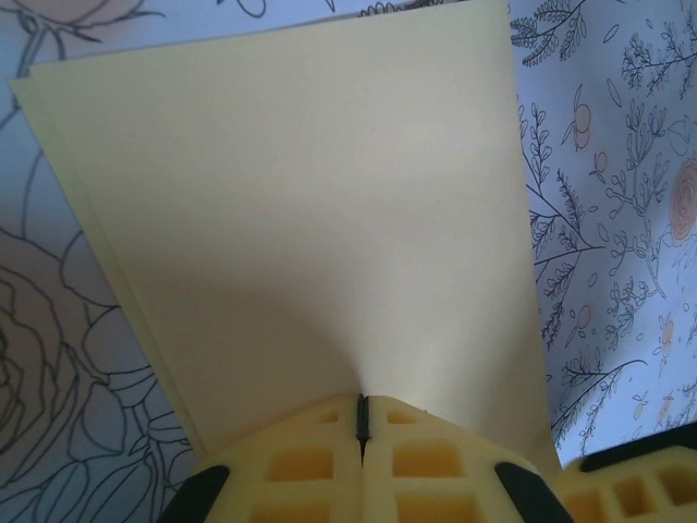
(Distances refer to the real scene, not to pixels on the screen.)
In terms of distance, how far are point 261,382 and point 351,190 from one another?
4.1 cm

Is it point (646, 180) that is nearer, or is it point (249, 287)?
point (249, 287)

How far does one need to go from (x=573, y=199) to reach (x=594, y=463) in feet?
0.26

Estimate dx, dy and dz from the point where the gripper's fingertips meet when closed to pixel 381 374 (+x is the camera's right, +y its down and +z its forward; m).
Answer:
(0.005, -0.008, 0.004)

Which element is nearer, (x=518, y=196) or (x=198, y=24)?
(x=198, y=24)

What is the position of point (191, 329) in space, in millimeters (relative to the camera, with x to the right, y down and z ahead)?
(-27, 11, 71)

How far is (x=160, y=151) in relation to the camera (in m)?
0.06

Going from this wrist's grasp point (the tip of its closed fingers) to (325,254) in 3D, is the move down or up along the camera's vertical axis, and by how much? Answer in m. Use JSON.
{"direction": "up", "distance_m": 0.036}

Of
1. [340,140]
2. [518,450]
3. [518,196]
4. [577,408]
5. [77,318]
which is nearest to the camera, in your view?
[77,318]

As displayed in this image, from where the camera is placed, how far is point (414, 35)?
0.09m

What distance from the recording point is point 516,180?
117mm

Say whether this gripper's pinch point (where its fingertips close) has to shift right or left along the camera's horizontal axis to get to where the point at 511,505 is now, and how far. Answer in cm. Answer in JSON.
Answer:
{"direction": "right", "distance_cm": 1.8}

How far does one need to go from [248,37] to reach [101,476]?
0.07m

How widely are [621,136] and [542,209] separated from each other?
5.3 cm

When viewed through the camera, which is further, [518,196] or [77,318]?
[518,196]

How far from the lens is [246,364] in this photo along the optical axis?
0.254 ft

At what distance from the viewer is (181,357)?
0.230ft

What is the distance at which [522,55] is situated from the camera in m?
0.11

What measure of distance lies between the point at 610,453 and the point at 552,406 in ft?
0.11

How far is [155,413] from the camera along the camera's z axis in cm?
6.9

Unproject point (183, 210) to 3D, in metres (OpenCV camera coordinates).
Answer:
(-0.027, -0.008, 0.067)

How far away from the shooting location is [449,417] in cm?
11.6

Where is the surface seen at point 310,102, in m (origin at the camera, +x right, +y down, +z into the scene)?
(-0.007, -0.029, 0.077)

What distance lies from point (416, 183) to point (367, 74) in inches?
1.00

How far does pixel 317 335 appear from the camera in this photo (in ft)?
0.28

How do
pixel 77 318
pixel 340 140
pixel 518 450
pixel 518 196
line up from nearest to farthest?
1. pixel 77 318
2. pixel 340 140
3. pixel 518 196
4. pixel 518 450

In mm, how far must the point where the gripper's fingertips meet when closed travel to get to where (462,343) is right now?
37
